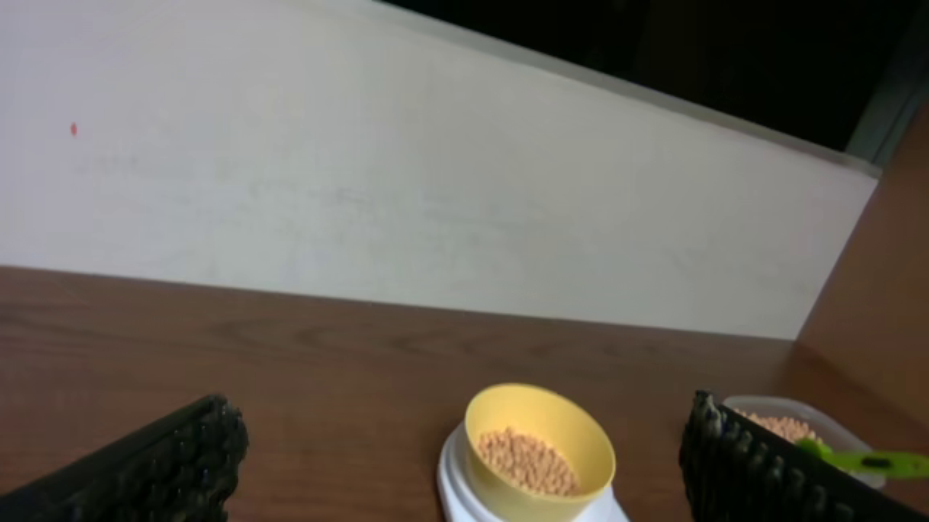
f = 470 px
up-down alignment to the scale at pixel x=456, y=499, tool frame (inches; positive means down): 9.7
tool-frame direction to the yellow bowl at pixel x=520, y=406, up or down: down
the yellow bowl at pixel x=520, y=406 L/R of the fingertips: right
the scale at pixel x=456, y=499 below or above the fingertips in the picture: below
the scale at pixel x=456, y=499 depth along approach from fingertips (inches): 6.7
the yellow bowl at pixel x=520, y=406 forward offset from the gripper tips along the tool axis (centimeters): 24.3
